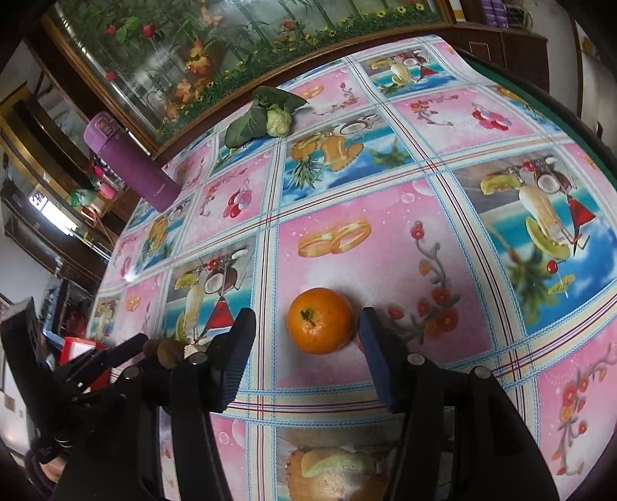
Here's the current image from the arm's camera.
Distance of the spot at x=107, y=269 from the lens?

about 0.385 m

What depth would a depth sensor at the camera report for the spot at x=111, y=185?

about 1.303 m

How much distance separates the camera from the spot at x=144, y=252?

about 0.333 m

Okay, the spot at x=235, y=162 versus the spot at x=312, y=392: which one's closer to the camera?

the spot at x=312, y=392

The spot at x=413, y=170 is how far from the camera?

about 0.166 m

